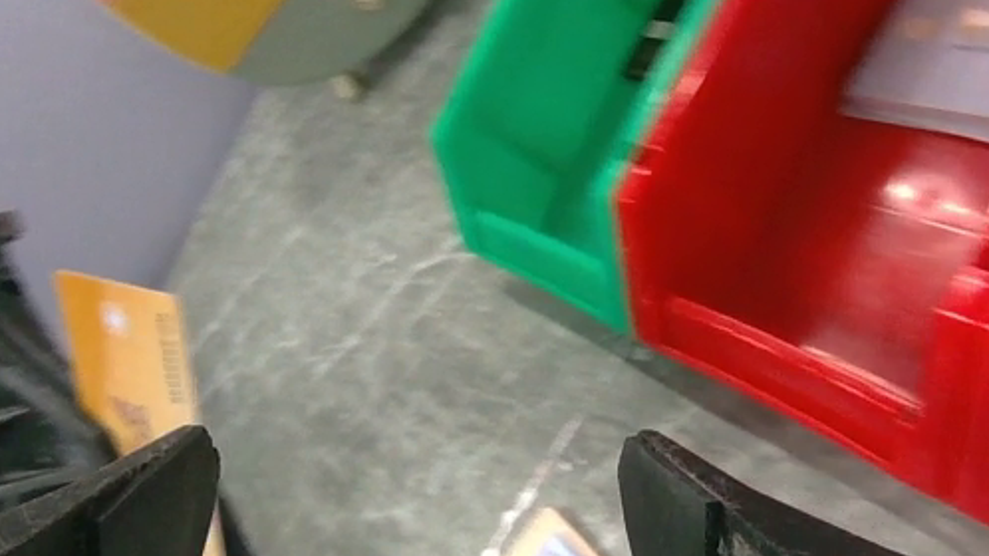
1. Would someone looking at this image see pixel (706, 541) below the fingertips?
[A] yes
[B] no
[A] yes
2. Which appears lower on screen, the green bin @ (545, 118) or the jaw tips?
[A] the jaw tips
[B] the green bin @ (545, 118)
[A] the jaw tips
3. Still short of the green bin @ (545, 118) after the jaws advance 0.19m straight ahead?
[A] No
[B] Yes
[B] Yes
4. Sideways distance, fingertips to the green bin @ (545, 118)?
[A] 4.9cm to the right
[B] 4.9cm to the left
[A] 4.9cm to the right
